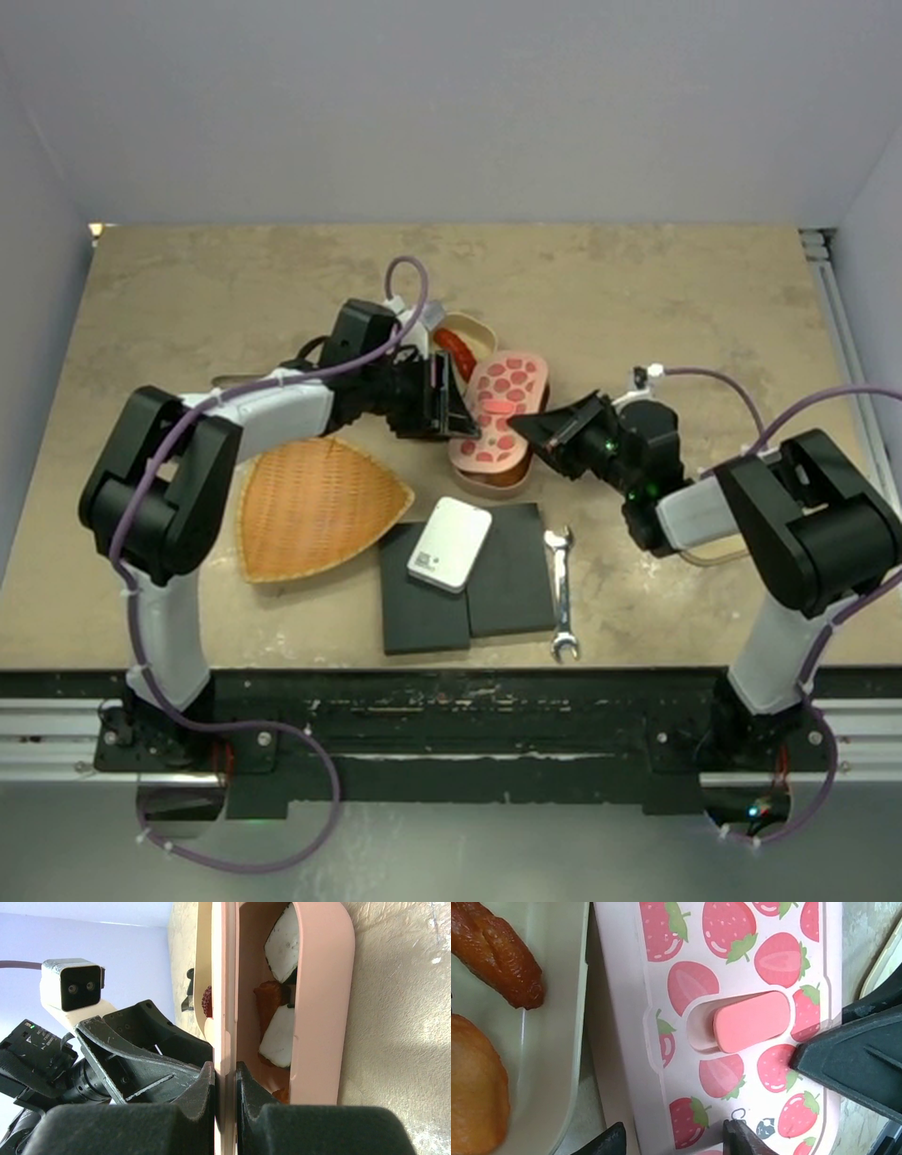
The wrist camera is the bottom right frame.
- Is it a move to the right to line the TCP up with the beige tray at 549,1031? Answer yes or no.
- no
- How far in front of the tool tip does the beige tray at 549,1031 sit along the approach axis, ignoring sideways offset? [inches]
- around 0.8 in
